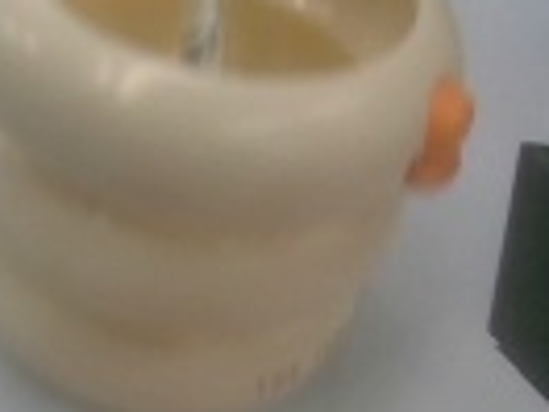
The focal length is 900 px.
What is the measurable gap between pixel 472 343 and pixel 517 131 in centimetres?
9.8

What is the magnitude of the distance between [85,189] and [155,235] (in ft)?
0.054

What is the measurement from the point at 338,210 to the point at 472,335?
10.5 centimetres

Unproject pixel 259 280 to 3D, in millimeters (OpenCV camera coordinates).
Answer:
(-4, 14, 181)

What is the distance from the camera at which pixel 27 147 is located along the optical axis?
16.3 centimetres

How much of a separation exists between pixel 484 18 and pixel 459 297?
0.148 meters

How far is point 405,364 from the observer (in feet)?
0.817

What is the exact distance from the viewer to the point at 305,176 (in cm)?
15.9

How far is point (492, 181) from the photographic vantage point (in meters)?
0.309

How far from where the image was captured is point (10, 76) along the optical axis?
0.506 ft

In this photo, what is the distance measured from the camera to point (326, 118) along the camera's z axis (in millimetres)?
157

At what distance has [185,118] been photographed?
0.493 feet

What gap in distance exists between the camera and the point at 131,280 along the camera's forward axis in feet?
0.575

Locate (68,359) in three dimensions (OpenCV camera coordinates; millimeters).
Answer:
(-45, 34, 197)

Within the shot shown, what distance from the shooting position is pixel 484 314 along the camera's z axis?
26.9 cm

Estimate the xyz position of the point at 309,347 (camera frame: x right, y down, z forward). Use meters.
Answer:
(0.007, 0.031, 0.211)

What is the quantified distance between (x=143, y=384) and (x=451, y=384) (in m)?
0.087

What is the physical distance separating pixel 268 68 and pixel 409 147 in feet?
0.232
